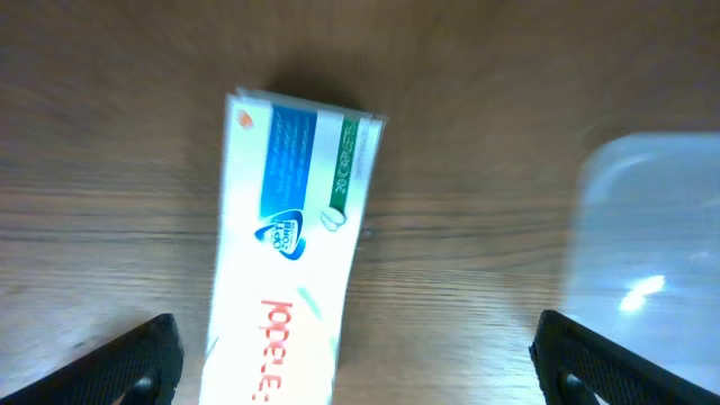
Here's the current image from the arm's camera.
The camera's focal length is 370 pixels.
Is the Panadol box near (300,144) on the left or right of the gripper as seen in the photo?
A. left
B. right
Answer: A
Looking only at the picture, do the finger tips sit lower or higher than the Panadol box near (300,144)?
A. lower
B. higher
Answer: A
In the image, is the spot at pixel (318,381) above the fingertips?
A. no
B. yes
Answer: A
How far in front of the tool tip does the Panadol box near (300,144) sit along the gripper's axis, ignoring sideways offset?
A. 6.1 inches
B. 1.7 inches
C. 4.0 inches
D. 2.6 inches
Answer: B
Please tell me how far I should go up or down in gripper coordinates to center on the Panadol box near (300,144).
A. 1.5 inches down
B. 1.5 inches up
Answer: B
